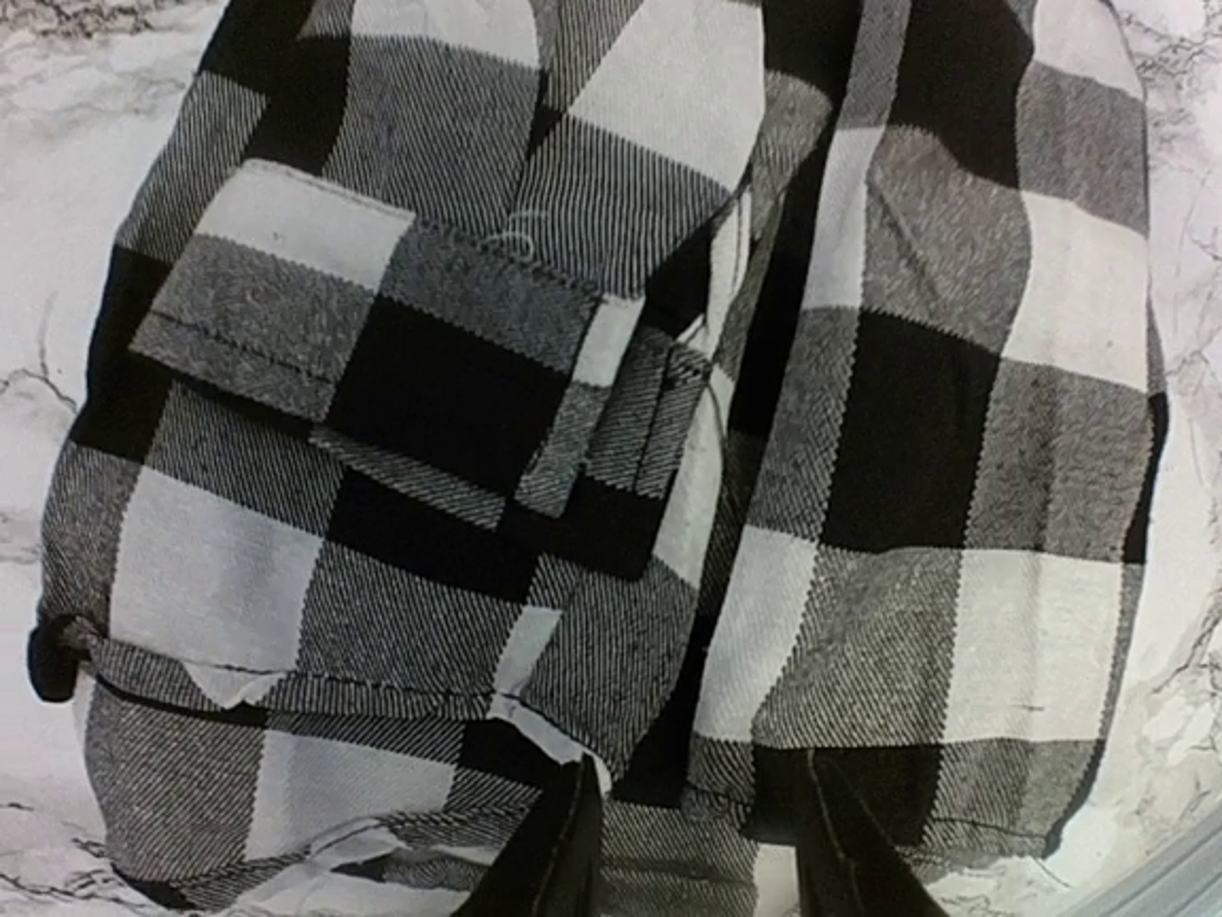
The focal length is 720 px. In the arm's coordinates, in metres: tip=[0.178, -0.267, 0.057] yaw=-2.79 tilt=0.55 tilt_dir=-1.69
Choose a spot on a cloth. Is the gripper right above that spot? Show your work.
Cloth: at (624, 364)
Spot straight below the gripper: (653, 720)
Error right in the picture ~ -0.004 m
Error up in the picture ~ 0.065 m
Picture right, in the arm's axes = (cos(yaw), sin(yaw)) = (cos(-2.79), sin(-2.79)) = (-0.939, -0.344)
Picture up, in the arm's axes = (-sin(yaw), cos(yaw)) = (0.344, -0.939)
Move = error right * picture right + error up * picture up = -0.004 * (-0.939, -0.344) + 0.065 * (0.344, -0.939) = (0.026, -0.060) m
New position = tip + move = (0.178, -0.267) + (0.026, -0.060) = (0.204, -0.327) m
Distance to move = sqrt(0.026**2 + (-0.060)**2) = 0.065 m
Lined up (within 0.02 m)? 0.065 >= 0.02, so no
